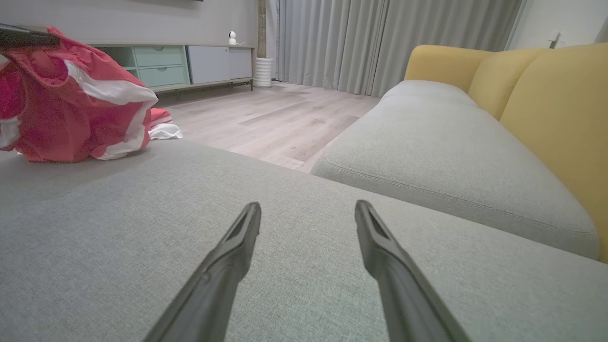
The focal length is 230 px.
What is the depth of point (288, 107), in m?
2.354
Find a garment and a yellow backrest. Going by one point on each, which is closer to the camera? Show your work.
Garment: pixel (71, 119), depth: about 29.6 cm
Yellow backrest: pixel (546, 104), depth: about 76.4 cm
Depths: 29.6 < 76.4
Answer: garment
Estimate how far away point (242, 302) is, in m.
0.167
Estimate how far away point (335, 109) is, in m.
2.442
